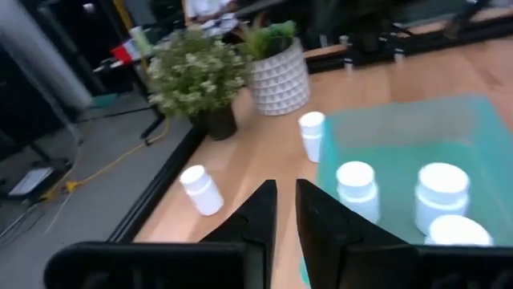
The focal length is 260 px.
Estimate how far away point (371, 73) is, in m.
0.585
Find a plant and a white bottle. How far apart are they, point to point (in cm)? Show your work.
Plant: pixel (198, 67), depth ≈ 42.5 cm
White bottle: pixel (357, 189), depth ≈ 26.7 cm
Offset in the image plane ≈ 26.5 cm
Depth offset = 42.5 - 26.7 = 15.8 cm
Distance = √(offset in the image plane² + depth offset²) = √(26.5² + 15.8²) = 30.9 cm
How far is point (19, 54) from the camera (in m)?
3.654
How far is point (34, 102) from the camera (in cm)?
358.8
